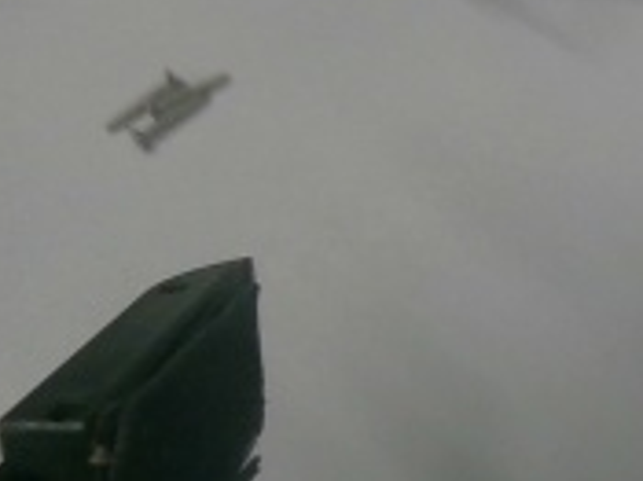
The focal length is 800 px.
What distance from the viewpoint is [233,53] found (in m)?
0.25

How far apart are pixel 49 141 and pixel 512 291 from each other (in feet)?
0.46

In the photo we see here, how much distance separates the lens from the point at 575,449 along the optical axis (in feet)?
0.52

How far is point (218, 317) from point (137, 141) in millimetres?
162

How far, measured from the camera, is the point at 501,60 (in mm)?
221

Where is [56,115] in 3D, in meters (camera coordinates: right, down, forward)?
(-0.074, -0.036, 0.251)

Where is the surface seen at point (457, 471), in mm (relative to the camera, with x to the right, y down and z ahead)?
(29, 48, 164)

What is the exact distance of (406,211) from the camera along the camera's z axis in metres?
0.20

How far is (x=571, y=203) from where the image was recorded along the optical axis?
191mm

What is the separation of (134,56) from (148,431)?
20.3 cm

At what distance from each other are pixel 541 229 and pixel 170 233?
0.312 feet

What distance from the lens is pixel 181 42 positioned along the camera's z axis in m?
0.26

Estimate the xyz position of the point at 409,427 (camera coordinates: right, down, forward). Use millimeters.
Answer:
(19, 41, 172)

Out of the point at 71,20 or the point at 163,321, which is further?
the point at 71,20

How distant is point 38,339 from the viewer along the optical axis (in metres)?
0.21

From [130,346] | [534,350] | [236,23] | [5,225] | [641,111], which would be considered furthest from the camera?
[236,23]

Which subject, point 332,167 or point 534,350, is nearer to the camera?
point 534,350

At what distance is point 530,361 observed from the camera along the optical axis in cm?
17.2

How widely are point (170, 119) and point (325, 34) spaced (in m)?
0.05

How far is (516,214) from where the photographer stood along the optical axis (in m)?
0.19

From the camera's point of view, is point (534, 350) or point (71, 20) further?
point (71, 20)

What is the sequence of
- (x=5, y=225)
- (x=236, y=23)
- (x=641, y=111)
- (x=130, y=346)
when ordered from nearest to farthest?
1. (x=130, y=346)
2. (x=641, y=111)
3. (x=5, y=225)
4. (x=236, y=23)

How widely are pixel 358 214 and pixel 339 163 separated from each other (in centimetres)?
1.8
